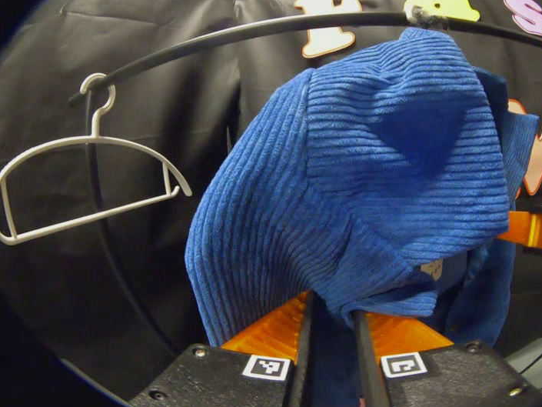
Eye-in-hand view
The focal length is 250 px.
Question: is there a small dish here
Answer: No

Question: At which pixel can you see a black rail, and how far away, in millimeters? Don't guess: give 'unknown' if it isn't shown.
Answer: (x=270, y=27), 160 millimeters

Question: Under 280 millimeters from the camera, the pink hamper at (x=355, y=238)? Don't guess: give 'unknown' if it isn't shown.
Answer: unknown

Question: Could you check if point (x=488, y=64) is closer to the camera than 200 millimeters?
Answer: No

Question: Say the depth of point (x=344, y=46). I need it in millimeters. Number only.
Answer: 535

